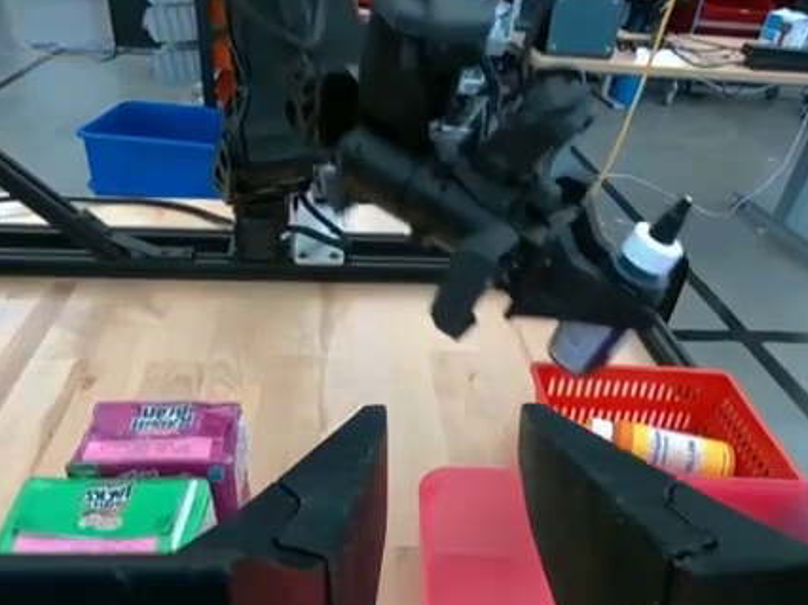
Q: A vertical line starts at the photo's centre and slides sideways. To reach a side edge without ever crossing the red tray near [672, 406], which way should it slide, left or right?
A: left
Q: Measuring x from the photo's centre, increasing to the left, is the little tilted near [651, 243]'s horizontal error positive or negative?
A: negative
